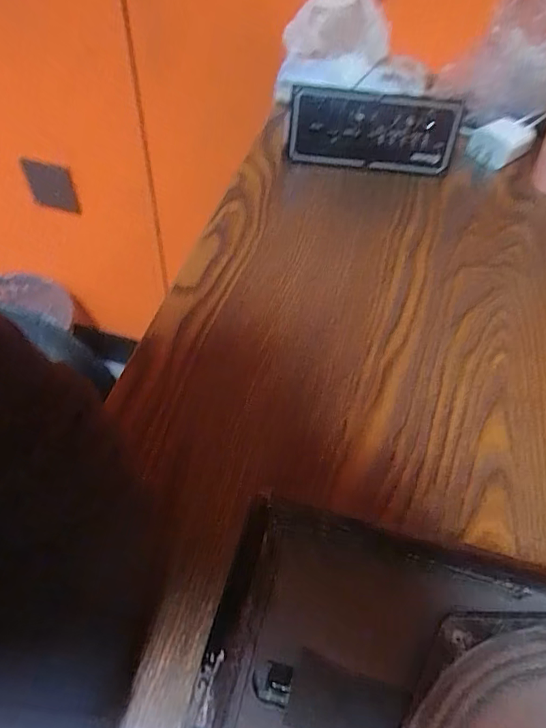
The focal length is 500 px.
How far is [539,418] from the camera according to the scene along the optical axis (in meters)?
0.320

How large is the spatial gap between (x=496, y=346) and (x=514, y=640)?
0.224m

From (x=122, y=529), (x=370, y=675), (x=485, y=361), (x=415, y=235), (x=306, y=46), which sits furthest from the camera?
(x=306, y=46)

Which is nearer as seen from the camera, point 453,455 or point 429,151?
point 453,455

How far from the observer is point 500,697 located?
0.159 metres

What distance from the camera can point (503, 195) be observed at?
44.6 cm

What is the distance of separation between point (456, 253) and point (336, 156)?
148mm

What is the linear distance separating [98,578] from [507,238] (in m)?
0.388

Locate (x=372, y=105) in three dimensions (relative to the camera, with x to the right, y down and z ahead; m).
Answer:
(0.083, -0.216, 0.421)

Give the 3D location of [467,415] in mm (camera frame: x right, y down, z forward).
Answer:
(123, 33, 318)

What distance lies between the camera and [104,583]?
0.241 metres

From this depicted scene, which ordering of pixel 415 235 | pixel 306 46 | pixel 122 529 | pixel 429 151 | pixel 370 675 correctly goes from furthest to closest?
1. pixel 306 46
2. pixel 429 151
3. pixel 415 235
4. pixel 122 529
5. pixel 370 675

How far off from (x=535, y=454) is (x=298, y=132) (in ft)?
1.100

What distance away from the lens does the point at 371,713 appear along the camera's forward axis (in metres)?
0.154

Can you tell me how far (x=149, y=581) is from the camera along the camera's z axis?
244 millimetres

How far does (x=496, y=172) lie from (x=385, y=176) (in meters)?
0.099

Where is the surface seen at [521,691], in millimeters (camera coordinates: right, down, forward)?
(80, 106, 161)

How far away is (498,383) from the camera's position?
33.2 centimetres

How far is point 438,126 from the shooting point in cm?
41.7

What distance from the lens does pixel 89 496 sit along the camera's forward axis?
24.2cm

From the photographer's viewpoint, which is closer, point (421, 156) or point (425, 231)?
point (425, 231)

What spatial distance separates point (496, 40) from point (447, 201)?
0.462ft

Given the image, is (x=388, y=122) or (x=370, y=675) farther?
(x=388, y=122)
